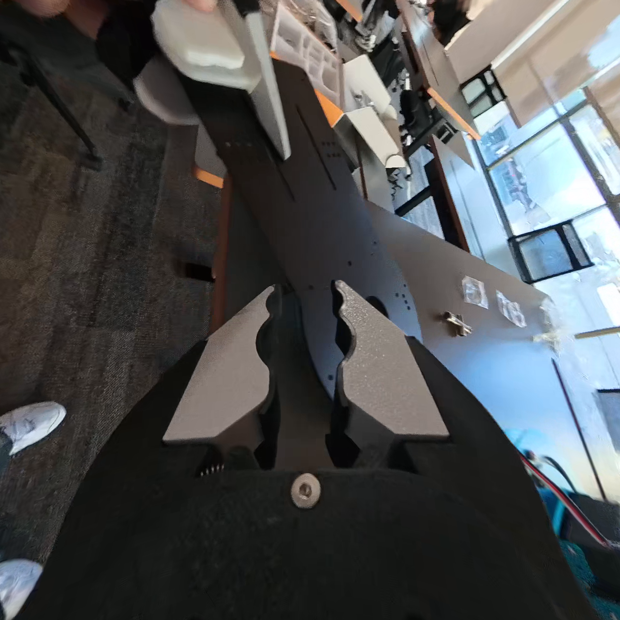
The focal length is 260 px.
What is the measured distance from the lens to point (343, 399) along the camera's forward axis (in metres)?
0.073

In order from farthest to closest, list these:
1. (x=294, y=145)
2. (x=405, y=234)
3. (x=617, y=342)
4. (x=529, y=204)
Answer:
1. (x=529, y=204)
2. (x=617, y=342)
3. (x=405, y=234)
4. (x=294, y=145)

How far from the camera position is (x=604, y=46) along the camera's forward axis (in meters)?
2.732

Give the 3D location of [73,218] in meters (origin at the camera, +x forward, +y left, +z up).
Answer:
(1.031, 0.939, 0.362)

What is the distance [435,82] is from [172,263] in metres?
2.278

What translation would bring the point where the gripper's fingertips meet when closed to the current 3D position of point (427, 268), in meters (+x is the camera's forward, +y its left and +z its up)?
(0.164, -0.145, 0.037)

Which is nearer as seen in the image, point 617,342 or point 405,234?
point 405,234

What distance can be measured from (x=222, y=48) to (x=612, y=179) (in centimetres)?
417.0

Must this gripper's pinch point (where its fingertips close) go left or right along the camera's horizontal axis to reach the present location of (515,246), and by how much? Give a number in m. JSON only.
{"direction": "right", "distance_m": 1.785}

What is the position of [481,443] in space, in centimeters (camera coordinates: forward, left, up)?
(6.2, -4.1, -3.2)

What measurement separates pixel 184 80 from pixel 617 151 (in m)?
4.297

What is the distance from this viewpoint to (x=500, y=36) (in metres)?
3.469

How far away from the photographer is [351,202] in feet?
0.686

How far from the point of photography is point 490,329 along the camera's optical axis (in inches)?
14.16

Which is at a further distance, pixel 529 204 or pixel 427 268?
pixel 529 204

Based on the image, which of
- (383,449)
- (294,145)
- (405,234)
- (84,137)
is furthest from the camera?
(84,137)

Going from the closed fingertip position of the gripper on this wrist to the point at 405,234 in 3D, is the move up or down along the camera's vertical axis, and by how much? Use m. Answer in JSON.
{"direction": "up", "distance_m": 0.079}

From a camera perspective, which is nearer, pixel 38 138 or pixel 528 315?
pixel 528 315

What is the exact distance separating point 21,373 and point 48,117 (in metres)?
1.062

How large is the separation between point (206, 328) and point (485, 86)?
10.385ft

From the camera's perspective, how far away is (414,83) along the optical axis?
6.584 ft

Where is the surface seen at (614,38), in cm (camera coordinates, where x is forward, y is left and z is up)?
(267.5, -312.7, 278.8)

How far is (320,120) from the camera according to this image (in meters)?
0.203

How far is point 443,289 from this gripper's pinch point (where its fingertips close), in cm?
23.7

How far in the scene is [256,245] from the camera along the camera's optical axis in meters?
0.185

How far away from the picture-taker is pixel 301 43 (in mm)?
918

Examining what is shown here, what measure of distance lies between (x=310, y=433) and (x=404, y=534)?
0.125m
